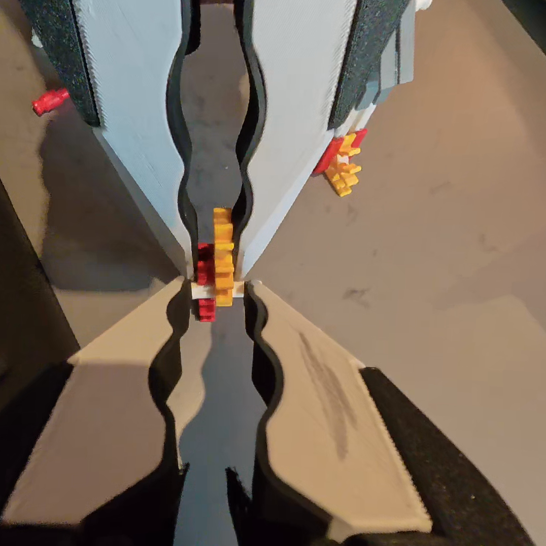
Operator: For my depth test, please say which of the spot at pixel (508, 382) and the spot at pixel (75, 337) is the farther object.
Robot: The spot at pixel (508, 382)
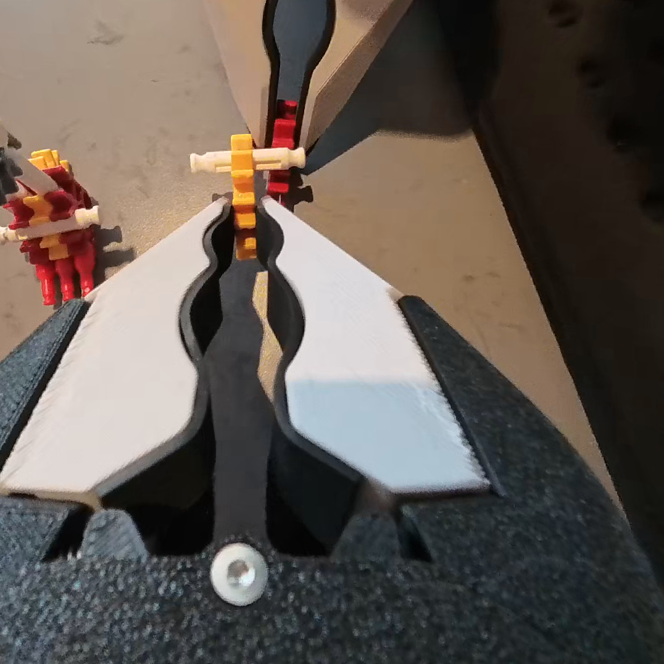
Operator: For my depth test, please say which of the spot at pixel (254, 18) and the spot at pixel (87, 59) is the farther object.
Robot: The spot at pixel (87, 59)
